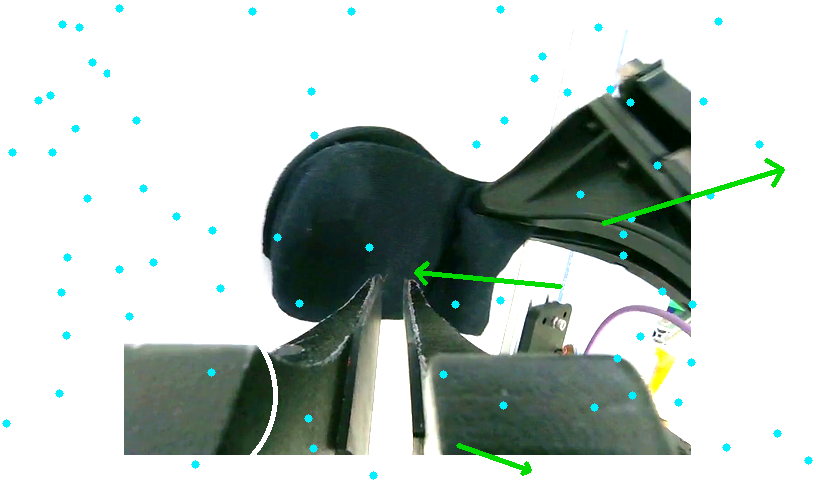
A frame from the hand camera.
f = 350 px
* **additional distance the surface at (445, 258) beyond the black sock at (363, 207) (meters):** 0.038
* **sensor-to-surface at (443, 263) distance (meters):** 0.193
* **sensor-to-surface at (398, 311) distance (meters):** 0.188
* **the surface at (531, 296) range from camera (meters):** 0.299
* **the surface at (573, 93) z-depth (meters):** 0.261
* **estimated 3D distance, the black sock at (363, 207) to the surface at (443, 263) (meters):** 0.061
